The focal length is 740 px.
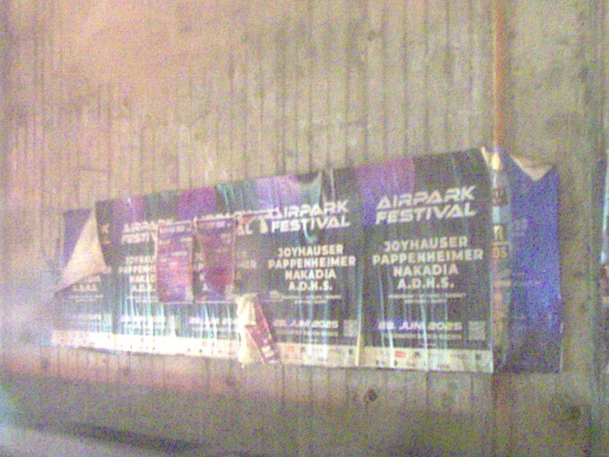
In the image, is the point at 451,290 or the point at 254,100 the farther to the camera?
the point at 254,100

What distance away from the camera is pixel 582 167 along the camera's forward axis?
2.62 meters

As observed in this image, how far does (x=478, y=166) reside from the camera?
2.79 m

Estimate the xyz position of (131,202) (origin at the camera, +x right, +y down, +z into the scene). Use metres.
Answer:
(-0.97, -0.13, 4.11)

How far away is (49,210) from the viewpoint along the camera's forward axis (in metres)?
4.65

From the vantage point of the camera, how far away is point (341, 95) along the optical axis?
10.7 feet

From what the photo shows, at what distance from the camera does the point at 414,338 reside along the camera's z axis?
9.61 feet

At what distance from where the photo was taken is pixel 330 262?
3.21m

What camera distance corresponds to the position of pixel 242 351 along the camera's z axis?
136 inches

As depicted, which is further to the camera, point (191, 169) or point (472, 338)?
point (191, 169)

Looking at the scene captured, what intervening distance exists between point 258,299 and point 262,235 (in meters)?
0.29

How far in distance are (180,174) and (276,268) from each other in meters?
0.82

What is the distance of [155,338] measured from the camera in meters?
3.92

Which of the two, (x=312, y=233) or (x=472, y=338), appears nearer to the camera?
(x=472, y=338)

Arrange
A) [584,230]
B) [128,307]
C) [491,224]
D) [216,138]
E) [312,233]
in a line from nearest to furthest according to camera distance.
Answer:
[584,230] → [491,224] → [312,233] → [216,138] → [128,307]

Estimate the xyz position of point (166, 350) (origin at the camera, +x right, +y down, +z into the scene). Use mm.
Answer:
(-729, 624, 3852)

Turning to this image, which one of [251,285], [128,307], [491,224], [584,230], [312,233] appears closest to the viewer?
[584,230]

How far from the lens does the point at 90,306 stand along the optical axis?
428 cm

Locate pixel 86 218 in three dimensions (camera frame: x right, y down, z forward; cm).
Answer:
(-129, -5, 435)

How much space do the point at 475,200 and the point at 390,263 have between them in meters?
0.43

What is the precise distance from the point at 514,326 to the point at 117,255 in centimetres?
237

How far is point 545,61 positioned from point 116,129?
8.09 ft

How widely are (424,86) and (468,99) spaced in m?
0.22
